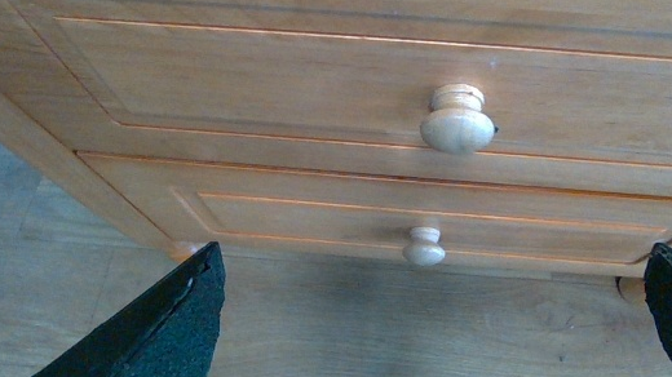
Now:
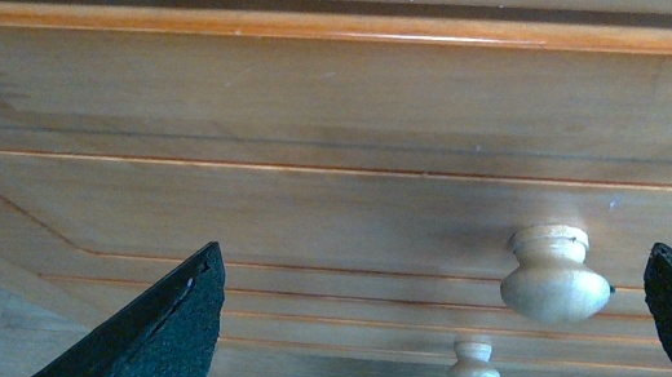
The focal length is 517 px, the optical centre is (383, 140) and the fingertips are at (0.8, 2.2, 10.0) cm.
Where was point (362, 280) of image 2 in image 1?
[332, 149]
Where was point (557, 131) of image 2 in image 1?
out of view
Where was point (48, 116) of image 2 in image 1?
out of view
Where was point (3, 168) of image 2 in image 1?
[72, 34]
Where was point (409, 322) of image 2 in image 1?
[372, 200]
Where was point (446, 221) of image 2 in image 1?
[384, 81]
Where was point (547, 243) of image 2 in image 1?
[452, 96]
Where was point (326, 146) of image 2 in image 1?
[298, 12]
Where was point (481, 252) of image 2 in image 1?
[413, 113]
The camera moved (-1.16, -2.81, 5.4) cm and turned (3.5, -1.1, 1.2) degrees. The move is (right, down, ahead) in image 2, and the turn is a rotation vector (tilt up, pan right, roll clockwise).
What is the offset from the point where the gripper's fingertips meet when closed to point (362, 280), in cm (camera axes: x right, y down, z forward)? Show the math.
In image 1: (332, 149)
Lens distortion: small
Without the rotation = (332, 149) rotated by (-3.5, 1.1, -1.2) degrees = (342, 182)
Shift in y = 182 - 280 = -98 px
Pixels from centre = 182 - 140 = 42 px
Depth = (focal length · move down - pixels from centre · move ahead) / shift = (517 · (-2.81) - 42 · 5.4) / (-98) = (-1452.77 - 226.8) / (-98) = -1679.57 / (-98) = 17.1 cm
Right of the camera = (x - centre x) · depth / focal length = (362 - 383) · 17.1 / 517 = -0.7 cm
Down from the camera = (y - centre y) · depth / focal length = (280 - 140) · 17.1 / 517 = 4.6 cm
From the fingertips = (right, down, depth) - fingertips = (-0.7, 4.6, 17.1) - (0.8, 2.2, 10.0) = (-1.5, 2.4, 7.1) cm
Would the fingertips close on that exact spot? no
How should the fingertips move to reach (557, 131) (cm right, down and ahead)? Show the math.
In image 1: out of view, so can't triangulate
Depth by eye ≈ 8.5 cm
Right of the camera = (x - centre x) · depth / focal length = (557 - 383) · 8.5 / 517 = 2.9 cm
Down from the camera = (y - centre y) · depth / focal length = (131 - 140) · 8.5 / 517 = -0.1 cm
From the fingertips = (right, down, depth) - fingertips = (2.9, -0.1, 8.5) - (0.8, 2.2, 10.0) = (2.1, -2.3, -1.5) cm
Would the fingertips close on that exact spot? no
